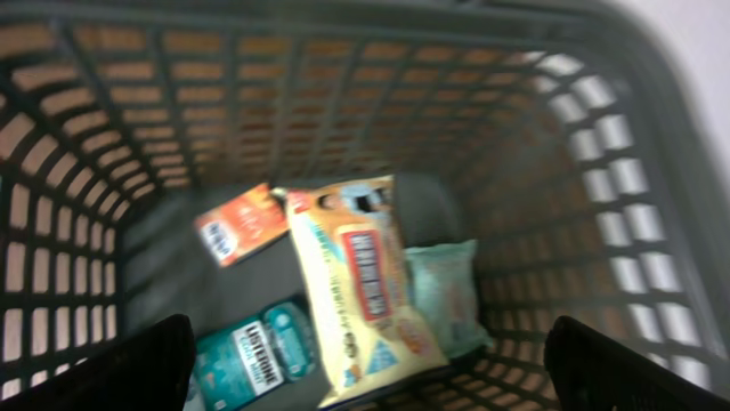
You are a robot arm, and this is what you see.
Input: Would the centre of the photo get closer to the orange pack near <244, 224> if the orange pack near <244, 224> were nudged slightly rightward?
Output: Yes
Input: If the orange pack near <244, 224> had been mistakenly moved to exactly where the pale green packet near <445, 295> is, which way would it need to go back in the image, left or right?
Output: Left
